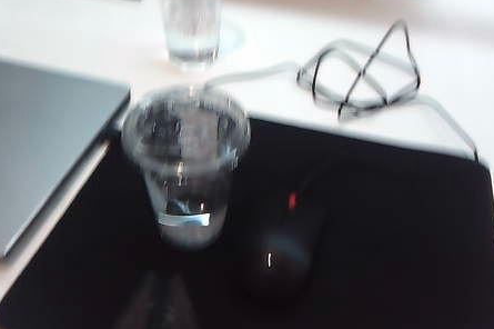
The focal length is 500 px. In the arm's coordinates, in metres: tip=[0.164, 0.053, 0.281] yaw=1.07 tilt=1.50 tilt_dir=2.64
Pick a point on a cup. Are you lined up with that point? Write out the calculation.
Cup: pixel (185, 135)
Going straight down, the gripper lands: below the image
Gap right in the image: about -0.016 m
Gap up in the image: about 0.233 m
Image right, in the arm's axes = (cos(yaw), sin(yaw)) = (cos(1.07), sin(1.07)) = (0.480, 0.877)
Image up, in the arm's axes = (-sin(yaw), cos(yaw)) = (-0.877, 0.480)
Move = gap right * image right + gap up * image up = -0.016 * (0.480, 0.877) + 0.233 * (-0.877, 0.480) = (-0.212, 0.098) m
Goal = tip + move = (0.164, 0.053) + (-0.212, 0.098) = (-0.048, 0.151) m
Length of the move = sqrt((-0.212)^2 + 0.098^2) = 0.234 m
Lined up (within 0.02 m)? 0.234 >= 0.02, so no
